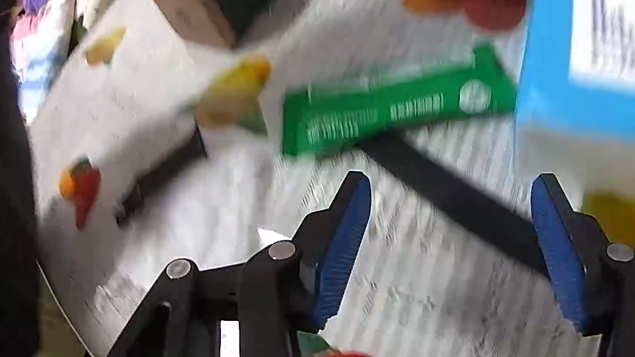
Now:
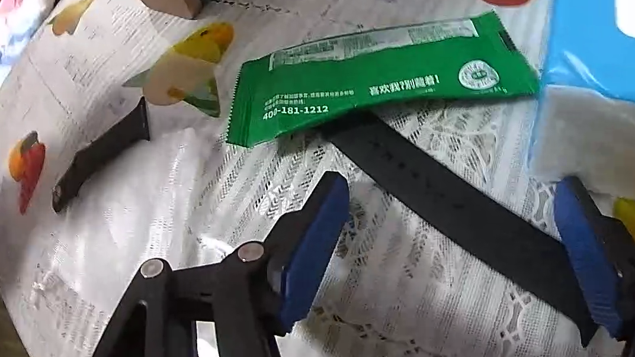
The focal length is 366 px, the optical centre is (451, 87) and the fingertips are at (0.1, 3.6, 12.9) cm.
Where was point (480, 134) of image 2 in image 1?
[476, 141]
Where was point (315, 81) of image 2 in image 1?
[346, 106]
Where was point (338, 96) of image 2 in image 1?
[365, 117]
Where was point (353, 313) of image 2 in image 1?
[384, 280]
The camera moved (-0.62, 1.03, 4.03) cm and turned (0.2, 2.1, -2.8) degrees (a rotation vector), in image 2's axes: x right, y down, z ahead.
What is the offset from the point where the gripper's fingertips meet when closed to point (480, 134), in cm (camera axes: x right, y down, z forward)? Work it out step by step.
Same point in image 1: (476, 141)
Lens distortion: small
Without the rotation = (476, 141) rotated by (-0.2, -2.1, 2.8) degrees = (460, 143)
Shift in x = 460 - 480 = -20 px
Pixels from centre = 460 - 451 = 9 px
Depth = (focal length * move right - pixels from centre * move ahead) / shift = (366 * (-0.62) - 9 * 4.03) / (-20) = (-226.92 - 36.27) / (-20) = -263.19 / (-20) = 13.2 cm
Right of the camera = (x - centre x) * depth / focal length = (480 - 451) * 13.2 / 366 = 1.0 cm
Down from the camera = (y - centre y) * depth / focal length = (134 - 87) * 13.2 / 366 = 1.7 cm
Offset = (right, down, depth) - fingertips = (1.0, 1.7, 13.2) - (0.1, 3.6, 12.9) = (0.9, -1.9, 0.3) cm
Between the fingers? no
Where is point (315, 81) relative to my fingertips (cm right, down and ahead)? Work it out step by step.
Same point in image 1: (346, 106)
Lens distortion: small
Without the rotation = (346, 106) rotated by (-0.2, -2.1, 2.8) degrees = (330, 102)
Shift in y = 102 - 81 = 21 px
Pixels from centre = 102 - 87 = 15 px
Depth = (focal length * move down - pixels from centre * move ahead) / shift = (366 * 1.03 - 15 * 4.03) / 21 = (376.98 - 60.45) / 21 = 316.53 / 21 = 15.1 cm
Right of the camera ≈ -5.9 cm
Down from the camera ≈ -0.2 cm
Offset = (right, down, depth) - fingertips = (-5.9, -0.2, 15.1) - (0.1, 3.6, 12.9) = (-6.0, -3.8, 2.2) cm
Between the fingers? no
